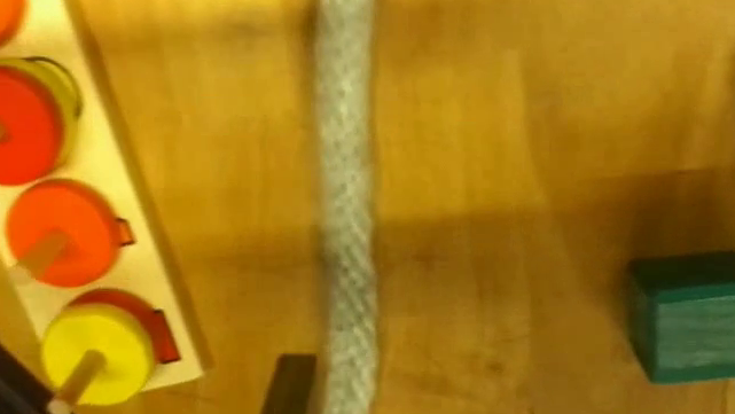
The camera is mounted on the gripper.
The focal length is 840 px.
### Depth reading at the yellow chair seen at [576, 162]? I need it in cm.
no yellow chair in this image

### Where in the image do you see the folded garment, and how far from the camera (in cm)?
not in view

